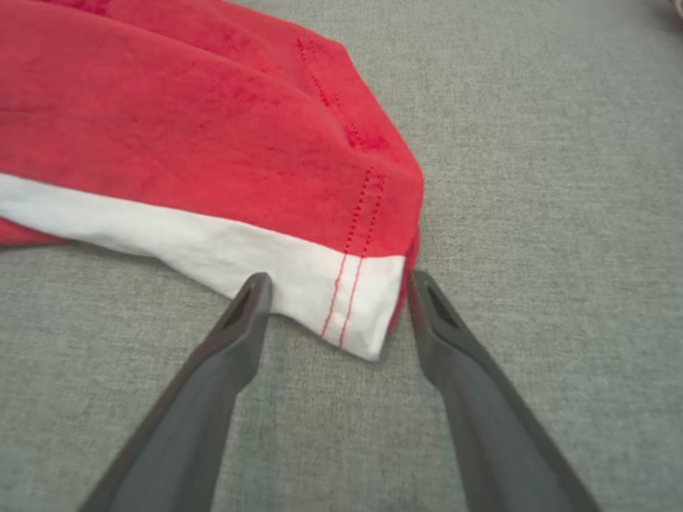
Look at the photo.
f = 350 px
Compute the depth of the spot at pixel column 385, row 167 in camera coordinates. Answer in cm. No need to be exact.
12 centimetres
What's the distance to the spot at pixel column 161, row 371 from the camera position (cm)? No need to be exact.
10 centimetres
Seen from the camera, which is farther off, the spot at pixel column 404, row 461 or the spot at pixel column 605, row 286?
The spot at pixel column 605, row 286
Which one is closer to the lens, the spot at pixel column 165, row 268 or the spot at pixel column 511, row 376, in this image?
The spot at pixel column 511, row 376
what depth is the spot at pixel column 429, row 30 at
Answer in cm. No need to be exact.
19 centimetres
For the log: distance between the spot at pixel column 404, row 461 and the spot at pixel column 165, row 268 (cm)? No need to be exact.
10 centimetres
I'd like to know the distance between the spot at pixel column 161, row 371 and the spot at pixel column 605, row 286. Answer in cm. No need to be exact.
14 centimetres
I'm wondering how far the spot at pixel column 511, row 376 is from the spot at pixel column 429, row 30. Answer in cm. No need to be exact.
18 centimetres
